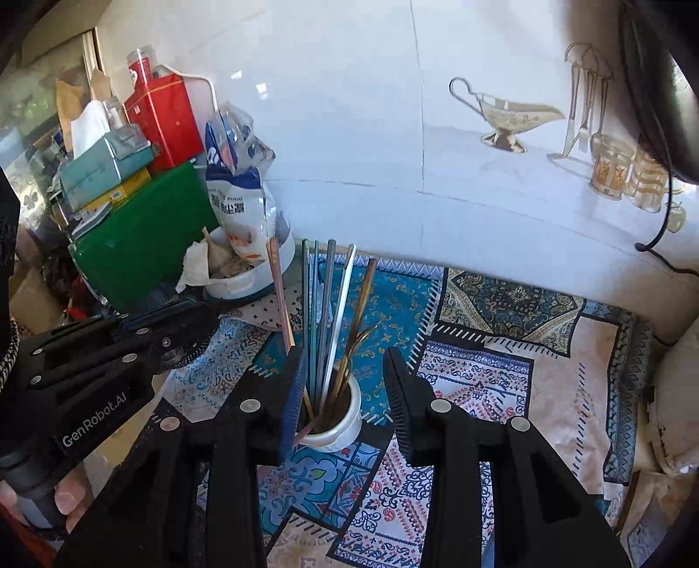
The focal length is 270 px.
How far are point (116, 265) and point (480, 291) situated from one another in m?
0.59

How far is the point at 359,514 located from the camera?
224 mm

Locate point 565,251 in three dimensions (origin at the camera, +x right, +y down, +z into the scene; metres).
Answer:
(0.302, -0.051, 0.268)

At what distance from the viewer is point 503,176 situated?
0.26 m

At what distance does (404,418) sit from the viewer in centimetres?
7.6

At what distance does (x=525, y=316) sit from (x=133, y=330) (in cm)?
46.8

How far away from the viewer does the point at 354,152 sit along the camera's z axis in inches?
13.09

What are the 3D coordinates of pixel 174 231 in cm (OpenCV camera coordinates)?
(-31.1, -10.6, 42.4)

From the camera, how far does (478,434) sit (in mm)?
64

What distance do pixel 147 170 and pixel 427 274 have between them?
57.5 centimetres

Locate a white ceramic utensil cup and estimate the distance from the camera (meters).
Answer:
(338,426), 0.222 meters

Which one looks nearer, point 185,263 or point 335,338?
point 335,338

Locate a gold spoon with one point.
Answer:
[358,341]

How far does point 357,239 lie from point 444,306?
0.595 ft

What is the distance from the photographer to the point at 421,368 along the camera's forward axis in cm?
34.5

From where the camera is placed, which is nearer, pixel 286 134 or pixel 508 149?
pixel 508 149

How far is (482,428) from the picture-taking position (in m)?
0.07

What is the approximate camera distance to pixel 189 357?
359 millimetres

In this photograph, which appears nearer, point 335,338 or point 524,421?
point 524,421
